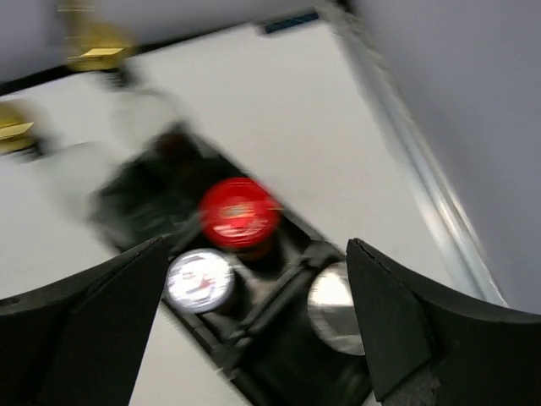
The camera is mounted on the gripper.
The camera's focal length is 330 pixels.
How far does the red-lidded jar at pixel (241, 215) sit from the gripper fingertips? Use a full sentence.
Measured at the fingertips, my distance to the red-lidded jar at pixel (241, 215) is 0.141 m.
